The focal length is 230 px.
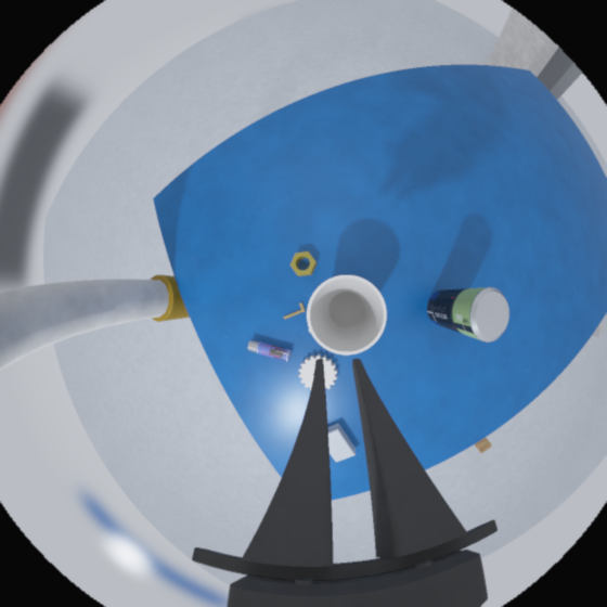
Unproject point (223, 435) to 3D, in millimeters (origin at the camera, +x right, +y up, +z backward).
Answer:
(-603, -996, -1430)

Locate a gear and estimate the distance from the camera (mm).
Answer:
(309, 371), 321 mm

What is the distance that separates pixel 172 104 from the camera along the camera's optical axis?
1471 millimetres

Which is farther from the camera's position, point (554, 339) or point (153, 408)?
point (153, 408)

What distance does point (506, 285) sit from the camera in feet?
0.872

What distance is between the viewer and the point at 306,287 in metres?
0.330

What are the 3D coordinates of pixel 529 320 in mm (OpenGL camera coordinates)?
(402, -30, -256)

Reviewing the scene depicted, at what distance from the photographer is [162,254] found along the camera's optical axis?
1.473 meters

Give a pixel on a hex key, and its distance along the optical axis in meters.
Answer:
(297, 312), 0.329 meters

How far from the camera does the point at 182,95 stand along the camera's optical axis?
144.7cm

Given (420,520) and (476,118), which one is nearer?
(420,520)

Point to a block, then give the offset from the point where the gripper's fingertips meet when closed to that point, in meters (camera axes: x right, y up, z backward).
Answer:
(339,443), offset (0.037, -0.188, -0.177)

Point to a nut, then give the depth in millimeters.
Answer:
(298,259), 321 millimeters

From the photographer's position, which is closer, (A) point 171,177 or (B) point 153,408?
(A) point 171,177

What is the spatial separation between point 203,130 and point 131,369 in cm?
222.1

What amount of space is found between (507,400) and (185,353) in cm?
172.1

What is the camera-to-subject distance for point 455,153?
270 millimetres

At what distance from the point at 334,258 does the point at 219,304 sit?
200 mm

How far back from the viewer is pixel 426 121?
0.904 feet

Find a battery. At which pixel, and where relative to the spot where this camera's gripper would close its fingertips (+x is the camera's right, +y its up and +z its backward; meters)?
[269, 350], offset (-0.071, -0.035, -0.195)

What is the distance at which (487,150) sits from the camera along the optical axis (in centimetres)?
25.4

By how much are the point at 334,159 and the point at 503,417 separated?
0.560 meters

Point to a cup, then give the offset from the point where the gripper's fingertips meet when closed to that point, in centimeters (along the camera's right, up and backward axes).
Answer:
(346, 314), offset (4.0, 1.9, -18.6)
